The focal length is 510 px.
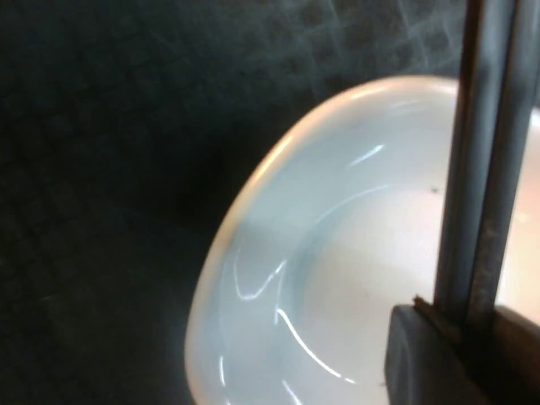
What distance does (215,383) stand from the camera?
16.5cm

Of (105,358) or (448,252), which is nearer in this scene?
(448,252)

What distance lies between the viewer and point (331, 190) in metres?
0.162

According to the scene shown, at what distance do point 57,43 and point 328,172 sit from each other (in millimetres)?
92

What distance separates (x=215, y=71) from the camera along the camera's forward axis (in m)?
0.160

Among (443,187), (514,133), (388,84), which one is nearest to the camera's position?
(514,133)

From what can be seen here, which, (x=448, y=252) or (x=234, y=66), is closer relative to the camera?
(x=448, y=252)

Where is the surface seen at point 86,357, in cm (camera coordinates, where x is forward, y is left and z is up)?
(18.6, 6.7, -5.7)

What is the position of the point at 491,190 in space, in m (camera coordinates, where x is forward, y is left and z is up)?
(0.087, -0.037, 0.002)

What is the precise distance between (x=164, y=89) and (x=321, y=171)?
56 millimetres

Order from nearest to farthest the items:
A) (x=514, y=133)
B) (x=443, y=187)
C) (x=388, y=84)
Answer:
1. (x=514, y=133)
2. (x=388, y=84)
3. (x=443, y=187)

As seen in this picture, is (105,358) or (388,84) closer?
(388,84)

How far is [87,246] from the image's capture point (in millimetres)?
174

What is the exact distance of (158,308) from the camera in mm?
181

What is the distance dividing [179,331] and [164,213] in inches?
1.76

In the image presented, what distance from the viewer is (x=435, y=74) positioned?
0.161 metres

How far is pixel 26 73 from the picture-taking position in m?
0.160

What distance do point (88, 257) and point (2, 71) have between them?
2.57 inches

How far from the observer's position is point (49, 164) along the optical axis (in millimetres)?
167

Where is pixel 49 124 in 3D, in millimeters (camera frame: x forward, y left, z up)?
(164, 71, 25)

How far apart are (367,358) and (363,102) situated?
3.73 inches

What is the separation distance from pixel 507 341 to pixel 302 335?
0.099 m

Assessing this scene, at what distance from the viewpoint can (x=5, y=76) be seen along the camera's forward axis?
160 millimetres
